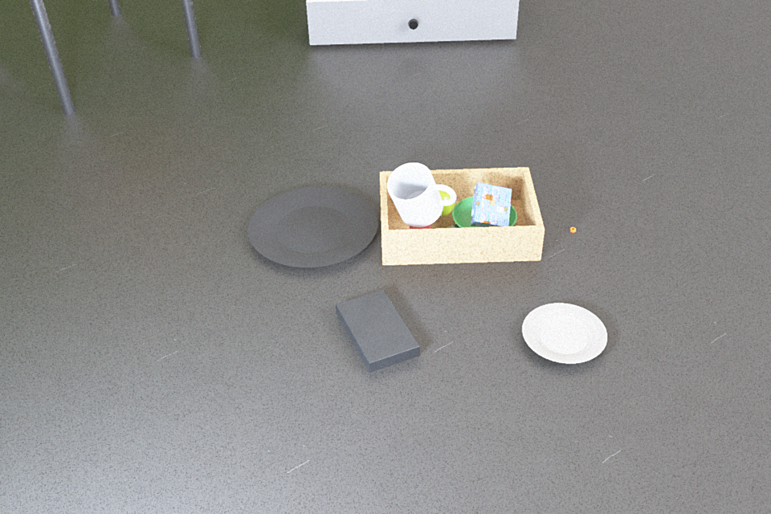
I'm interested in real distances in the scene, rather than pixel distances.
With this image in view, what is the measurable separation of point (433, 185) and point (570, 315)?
34.1cm

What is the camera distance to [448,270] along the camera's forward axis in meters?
1.63

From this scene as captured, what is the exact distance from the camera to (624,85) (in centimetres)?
213.0

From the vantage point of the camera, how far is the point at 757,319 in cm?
151.3

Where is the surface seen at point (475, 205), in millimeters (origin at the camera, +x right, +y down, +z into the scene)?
(173, -99, 1655)

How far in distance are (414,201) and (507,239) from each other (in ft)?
0.62

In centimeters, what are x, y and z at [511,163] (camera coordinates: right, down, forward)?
(27.6, -20.4, 188.7)

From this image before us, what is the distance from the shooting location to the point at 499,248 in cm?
162.1

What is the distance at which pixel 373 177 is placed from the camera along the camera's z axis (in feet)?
6.09

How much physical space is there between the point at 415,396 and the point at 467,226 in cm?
43.8

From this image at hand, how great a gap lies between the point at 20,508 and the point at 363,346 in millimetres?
571

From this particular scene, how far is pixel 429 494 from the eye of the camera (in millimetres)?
1258

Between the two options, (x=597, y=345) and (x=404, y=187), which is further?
(x=404, y=187)

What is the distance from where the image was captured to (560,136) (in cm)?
196.3

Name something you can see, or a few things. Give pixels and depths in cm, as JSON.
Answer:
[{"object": "plate", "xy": [312, 226], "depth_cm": 172.7}]

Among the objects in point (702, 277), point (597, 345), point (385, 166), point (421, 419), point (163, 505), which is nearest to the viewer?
point (163, 505)

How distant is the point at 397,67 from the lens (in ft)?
7.29

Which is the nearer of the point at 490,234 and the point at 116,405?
the point at 116,405
